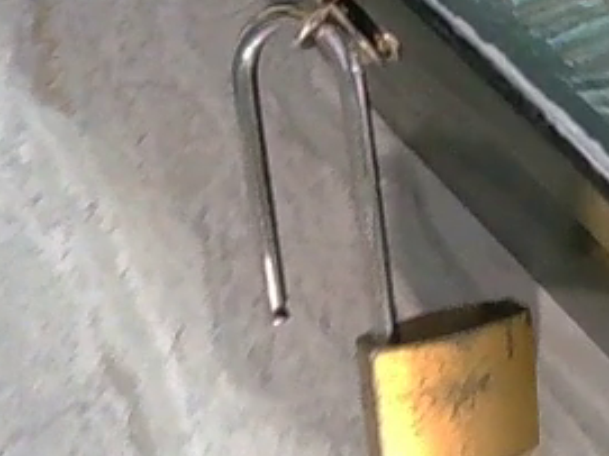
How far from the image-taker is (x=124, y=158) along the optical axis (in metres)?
0.20

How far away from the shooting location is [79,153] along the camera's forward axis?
0.20 meters

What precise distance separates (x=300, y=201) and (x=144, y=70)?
5.1 centimetres

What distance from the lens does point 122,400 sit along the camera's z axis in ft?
0.60

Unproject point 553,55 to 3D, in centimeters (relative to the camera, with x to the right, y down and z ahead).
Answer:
(2.6, -1.8, 8.8)

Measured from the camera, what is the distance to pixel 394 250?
0.580ft

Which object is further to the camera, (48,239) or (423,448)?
(48,239)

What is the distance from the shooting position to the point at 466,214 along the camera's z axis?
17.4 centimetres

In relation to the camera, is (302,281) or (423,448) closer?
(423,448)

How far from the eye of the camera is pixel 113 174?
200 millimetres

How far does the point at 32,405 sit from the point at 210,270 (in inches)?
1.78

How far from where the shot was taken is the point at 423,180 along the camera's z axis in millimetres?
179

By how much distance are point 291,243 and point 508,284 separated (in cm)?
4.5

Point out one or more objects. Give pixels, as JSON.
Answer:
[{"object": "small brass padlock", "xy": [448, 391]}]

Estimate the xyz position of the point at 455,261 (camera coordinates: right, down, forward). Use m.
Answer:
(0.030, 0.007, 0.172)

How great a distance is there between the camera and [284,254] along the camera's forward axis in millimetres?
183

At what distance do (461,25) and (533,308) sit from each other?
0.281ft

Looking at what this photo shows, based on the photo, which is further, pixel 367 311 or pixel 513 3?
pixel 367 311
